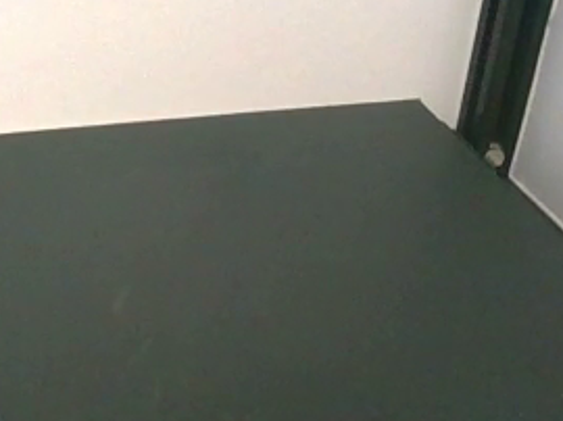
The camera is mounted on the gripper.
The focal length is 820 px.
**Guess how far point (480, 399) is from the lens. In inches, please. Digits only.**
12.5

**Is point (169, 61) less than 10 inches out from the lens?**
No.

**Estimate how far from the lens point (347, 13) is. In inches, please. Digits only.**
20.3

